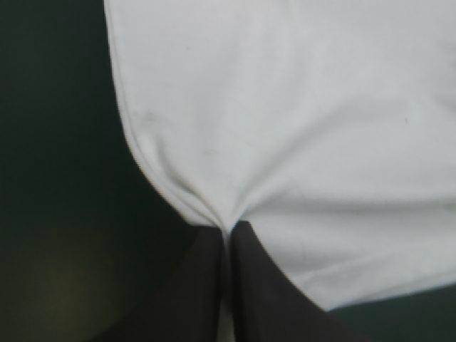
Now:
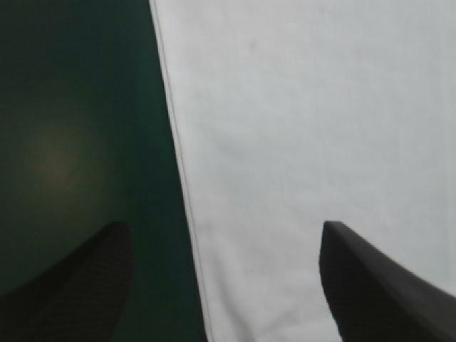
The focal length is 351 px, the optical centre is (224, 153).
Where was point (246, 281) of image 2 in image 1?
out of view
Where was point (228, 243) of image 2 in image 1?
out of view
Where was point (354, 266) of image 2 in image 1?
on the gripper
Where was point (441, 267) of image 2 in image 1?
out of view
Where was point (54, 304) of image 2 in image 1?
on the gripper
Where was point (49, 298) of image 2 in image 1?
on the gripper
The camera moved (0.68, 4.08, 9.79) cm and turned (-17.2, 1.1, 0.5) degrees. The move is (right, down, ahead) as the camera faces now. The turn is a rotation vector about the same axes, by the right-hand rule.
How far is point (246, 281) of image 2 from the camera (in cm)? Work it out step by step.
Match in image 1: out of view, so can't triangulate
Depth by eye ≈ 22.7 cm
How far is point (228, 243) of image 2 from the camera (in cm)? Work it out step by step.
Match in image 1: out of view, so can't triangulate
Depth by eye ≈ 22.3 cm
